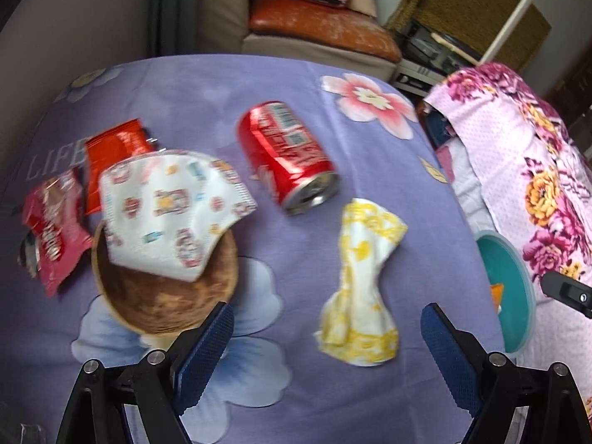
Between the purple flowered cloth and the brown bowl, what's closest to the camera?

The brown bowl

Planning a pinch grasp on the red soda can: how wide is it?

About 56 millimetres

Can you tell me whether the pink flowered cover or the crumpled yellow-white wrapper is closer to the camera?

The crumpled yellow-white wrapper

Depth estimate for the patterned white mask, please.

About 145 millimetres

What's the spatial distance between the bin located at [511, 284] and the brown bowl located at [166, 297]?

About 569 millimetres

